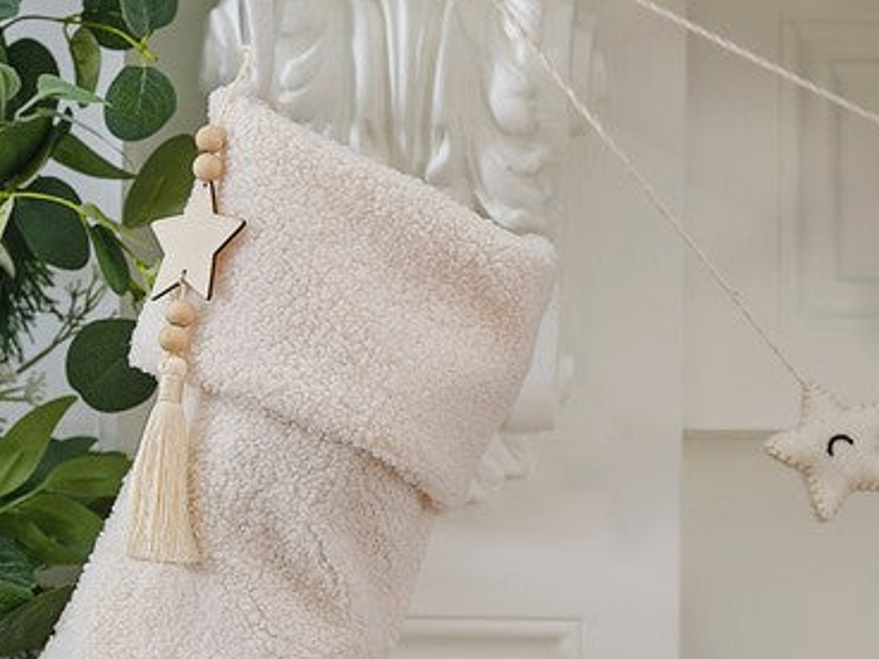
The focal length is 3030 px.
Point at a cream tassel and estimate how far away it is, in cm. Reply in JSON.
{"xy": [168, 416], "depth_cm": 111.4}
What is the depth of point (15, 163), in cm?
125.2
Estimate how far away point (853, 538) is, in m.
1.405
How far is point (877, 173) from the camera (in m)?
1.369
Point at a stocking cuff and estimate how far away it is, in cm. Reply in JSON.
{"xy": [361, 304], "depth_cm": 110.7}
